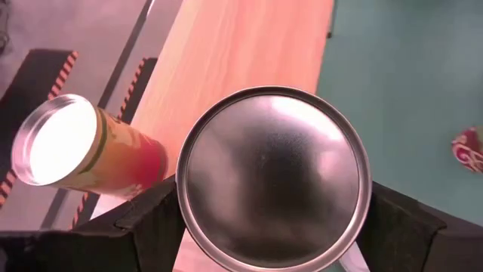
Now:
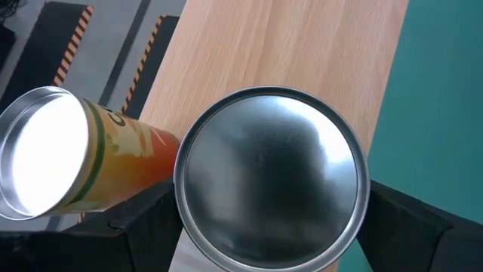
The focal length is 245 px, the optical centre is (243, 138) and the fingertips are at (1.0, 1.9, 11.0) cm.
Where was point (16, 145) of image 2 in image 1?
[38, 136]
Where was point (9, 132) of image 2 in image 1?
[34, 127]
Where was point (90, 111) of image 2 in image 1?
[98, 111]
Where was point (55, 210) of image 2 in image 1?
[67, 178]
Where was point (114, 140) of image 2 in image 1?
[113, 131]
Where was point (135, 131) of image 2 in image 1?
[128, 130]
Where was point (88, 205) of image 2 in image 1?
[92, 178]
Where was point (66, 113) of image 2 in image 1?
[80, 113]
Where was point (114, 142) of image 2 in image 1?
[113, 132]
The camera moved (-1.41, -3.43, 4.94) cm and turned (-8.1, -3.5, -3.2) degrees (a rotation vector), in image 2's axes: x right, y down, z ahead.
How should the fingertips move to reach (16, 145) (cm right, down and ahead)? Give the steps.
In image 1: (38, 136)
Lens distortion: small
With the camera's turn undone = (38, 136) rotated by (8.1, 3.5, 3.2) degrees = (61, 91)
Parallax in y = 91 − 145 = -54 px
Pixels from centre = 91 − 138 = -47 px
Depth = (focal length × move down − pixels from centre × move ahead) ÷ parallax = (245 × (-3.43) − (-47) × 4.94) ÷ (-54) = (-840.35 − (-232.18)) ÷ (-54) = -608.17 ÷ (-54) = 11.3 cm
Right of the camera = (x − centre x) × depth ÷ focal length = (16 − 243) × 11.3 ÷ 245 = -10.5 cm
Down from the camera = (y − centre y) × depth ÷ focal length = (145 − 138) × 11.3 ÷ 245 = 0.3 cm
Offset = (right, down, depth) − fingertips = (-10.5, 0.3, 11.3) − (1.0, 1.9, 11.0) = (-11.5, -1.6, 0.3) cm
Would closing now pinch that exact spot? no
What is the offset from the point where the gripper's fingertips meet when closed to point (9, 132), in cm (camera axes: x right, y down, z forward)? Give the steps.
In image 1: (34, 127)
Lens distortion: small
With the camera's turn undone = (34, 127) rotated by (8.1, 3.5, 3.2) degrees = (57, 82)
Parallax in y = 82 − 132 = -50 px
Pixels from centre = 82 − 138 = -56 px
Depth = (focal length × move down − pixels from centre × move ahead) ÷ parallax = (245 × (-3.43) − (-56) × 4.94) ÷ (-50) = (-840.35 − (-276.64)) ÷ (-50) = -563.71 ÷ (-50) = 11.3 cm
Right of the camera = (x − centre x) × depth ÷ focal length = (9 − 243) × 11.3 ÷ 245 = -10.8 cm
Down from the camera = (y − centre y) × depth ÷ focal length = (132 − 138) × 11.3 ÷ 245 = -0.3 cm
Offset = (right, down, depth) − fingertips = (-10.8, -0.3, 11.3) − (1.0, 1.9, 11.0) = (-11.8, -2.2, 0.3) cm
Would closing now pinch that exact spot? no
